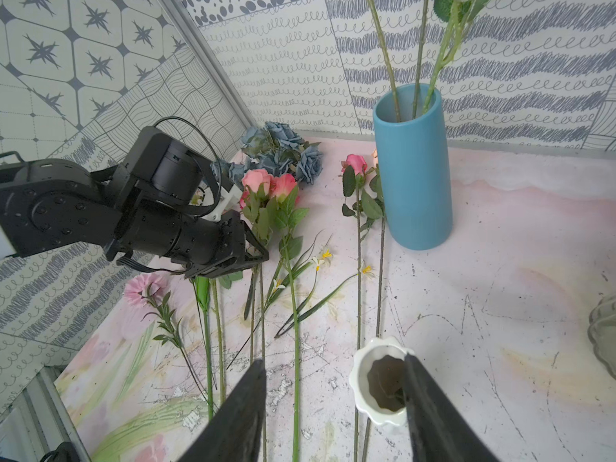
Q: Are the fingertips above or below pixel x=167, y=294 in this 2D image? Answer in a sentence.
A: In the 2D image, the fingertips are below pixel x=167, y=294.
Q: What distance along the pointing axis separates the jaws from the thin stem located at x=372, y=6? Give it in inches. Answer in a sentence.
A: The thin stem located at x=372, y=6 lies ahead of the gripper tips, along the gripper axis, by 10.5 in.
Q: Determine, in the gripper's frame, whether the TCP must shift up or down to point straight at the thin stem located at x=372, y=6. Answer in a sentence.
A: In gripper coordinates, the vertical direction toward the thin stem located at x=372, y=6 is up.
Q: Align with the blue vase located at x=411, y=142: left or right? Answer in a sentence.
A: The blue vase located at x=411, y=142 is positioned to the gripper's right.
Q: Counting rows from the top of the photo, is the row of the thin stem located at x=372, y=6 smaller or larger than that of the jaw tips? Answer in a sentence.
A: The row number is smaller for the thin stem located at x=372, y=6.
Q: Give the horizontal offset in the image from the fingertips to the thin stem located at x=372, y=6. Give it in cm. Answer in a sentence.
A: I need to move sideways to line up with the thin stem located at x=372, y=6, and the move is 3.9 cm to the right.
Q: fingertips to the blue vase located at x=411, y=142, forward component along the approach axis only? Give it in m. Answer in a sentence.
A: Along the tool axis, the blue vase located at x=411, y=142 sits beyond the tool tip by 0.215 m.
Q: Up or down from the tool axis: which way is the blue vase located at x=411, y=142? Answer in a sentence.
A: To aim directly at the blue vase located at x=411, y=142, the end effector must shift, in its own frame, up.
